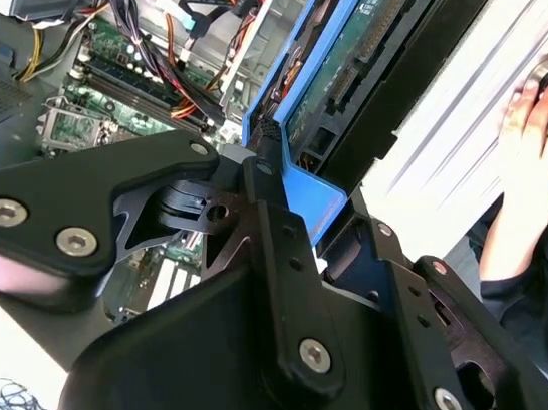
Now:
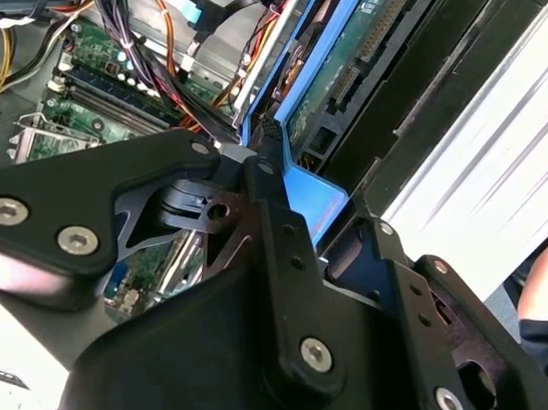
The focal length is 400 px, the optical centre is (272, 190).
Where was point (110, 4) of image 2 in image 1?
[124, 9]
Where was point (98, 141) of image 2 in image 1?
[111, 120]
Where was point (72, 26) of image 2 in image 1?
[90, 24]
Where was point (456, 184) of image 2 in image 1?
[413, 157]
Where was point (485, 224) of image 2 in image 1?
[439, 191]
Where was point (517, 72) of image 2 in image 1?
[460, 61]
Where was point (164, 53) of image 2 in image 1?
[165, 46]
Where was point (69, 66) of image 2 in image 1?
[88, 57]
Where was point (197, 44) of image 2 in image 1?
[192, 40]
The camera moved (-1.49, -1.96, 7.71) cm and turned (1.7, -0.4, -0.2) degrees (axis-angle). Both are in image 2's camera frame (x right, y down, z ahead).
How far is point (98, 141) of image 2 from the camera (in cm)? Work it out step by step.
In image 1: (111, 120)
Lens distortion: small
With the camera's turn undone = (111, 120) rotated by (-1.7, 0.4, 0.2) degrees = (115, 132)
Disparity in x = 115 - 98 = 17 px
Pixels from centre = 115 - 272 = -157 px
Depth = (focal length · move right - pixels from centre · move ahead) / disparity = (400 · (-1.49) - (-157) · 7.71) / 17 = (-596 - (-1210.47)) / 17 = 614.47 / 17 = 36.1 cm
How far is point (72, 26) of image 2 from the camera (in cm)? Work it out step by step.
In image 1: (90, 24)
Lens distortion: small
With the camera's turn undone = (90, 24) rotated by (-1.7, 0.4, 0.2) degrees = (96, 38)
Disparity in x = 96 - 72 = 24 px
Pixels from centre = 96 - 272 = -176 px
Depth = (focal length · move right - pixels from centre · move ahead) / disparity = (400 · (-1.49) - (-176) · 7.71) / 24 = (-596 - (-1356.96)) / 24 = 760.96 / 24 = 31.7 cm
